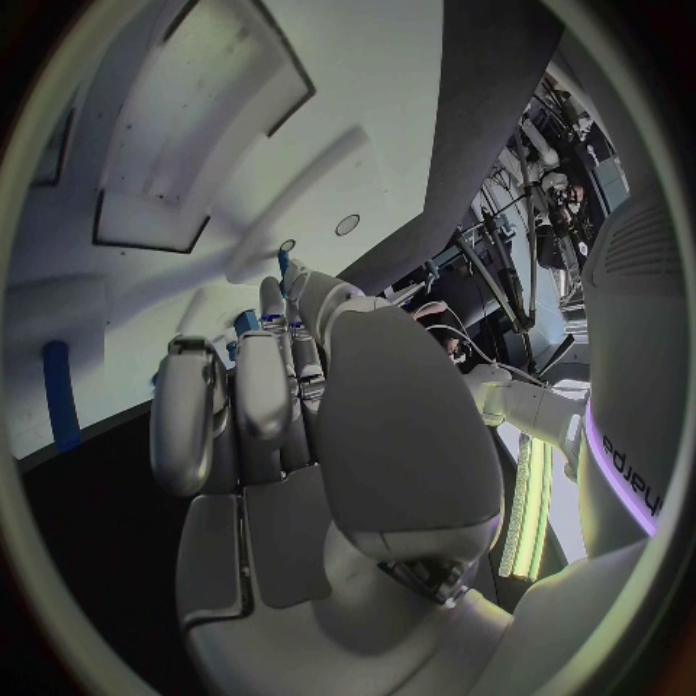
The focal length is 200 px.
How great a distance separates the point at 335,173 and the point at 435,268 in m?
1.283

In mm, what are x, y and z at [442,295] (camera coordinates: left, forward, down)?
(-811, 1427, -336)

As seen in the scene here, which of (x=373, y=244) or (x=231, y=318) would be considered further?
(x=373, y=244)

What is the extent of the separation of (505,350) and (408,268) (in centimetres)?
303.8

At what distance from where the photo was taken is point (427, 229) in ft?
0.970

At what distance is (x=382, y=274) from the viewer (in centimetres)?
42.1

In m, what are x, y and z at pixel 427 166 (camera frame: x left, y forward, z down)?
(-0.070, 0.126, -0.121)

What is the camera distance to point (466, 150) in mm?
128

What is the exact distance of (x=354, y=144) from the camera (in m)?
0.079

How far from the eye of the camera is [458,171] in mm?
161

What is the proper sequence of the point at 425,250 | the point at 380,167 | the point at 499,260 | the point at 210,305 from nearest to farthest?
1. the point at 380,167
2. the point at 210,305
3. the point at 425,250
4. the point at 499,260

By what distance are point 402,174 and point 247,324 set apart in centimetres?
16.9

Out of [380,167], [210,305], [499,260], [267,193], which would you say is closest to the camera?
[267,193]

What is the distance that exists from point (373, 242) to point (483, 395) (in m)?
0.397

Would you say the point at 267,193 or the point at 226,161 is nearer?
the point at 226,161

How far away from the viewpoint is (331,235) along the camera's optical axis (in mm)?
148

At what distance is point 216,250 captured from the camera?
0.094 metres

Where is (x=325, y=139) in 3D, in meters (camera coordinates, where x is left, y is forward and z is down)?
(0.008, 0.072, -0.078)

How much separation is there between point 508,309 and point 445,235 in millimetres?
345

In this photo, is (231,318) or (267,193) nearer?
(267,193)

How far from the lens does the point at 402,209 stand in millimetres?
179

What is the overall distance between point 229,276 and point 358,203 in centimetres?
10.0

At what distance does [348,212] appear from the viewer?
0.428 ft
